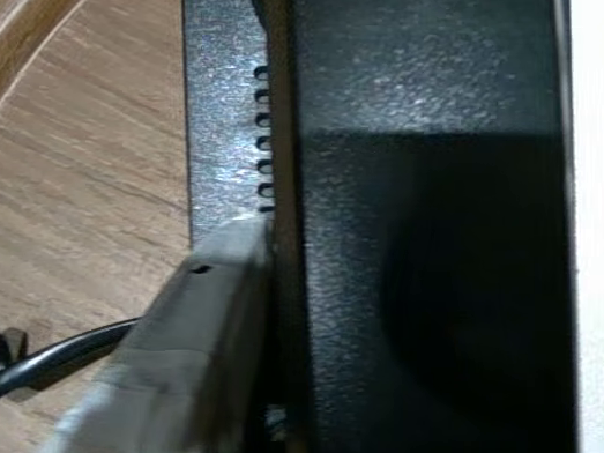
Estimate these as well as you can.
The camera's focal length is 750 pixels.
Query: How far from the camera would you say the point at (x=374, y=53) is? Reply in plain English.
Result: Looks like 105 mm.
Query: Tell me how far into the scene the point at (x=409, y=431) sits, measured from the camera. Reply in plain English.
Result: Approximately 86 mm.
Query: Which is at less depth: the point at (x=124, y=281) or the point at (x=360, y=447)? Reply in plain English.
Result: The point at (x=360, y=447).
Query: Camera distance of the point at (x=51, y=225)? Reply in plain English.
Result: I'd estimate 186 mm.
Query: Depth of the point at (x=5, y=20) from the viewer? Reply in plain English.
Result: 188 mm.
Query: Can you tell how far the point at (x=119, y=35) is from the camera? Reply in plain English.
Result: The point at (x=119, y=35) sits about 191 mm away.
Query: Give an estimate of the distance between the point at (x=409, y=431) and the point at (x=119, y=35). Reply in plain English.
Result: It comes to 138 mm.
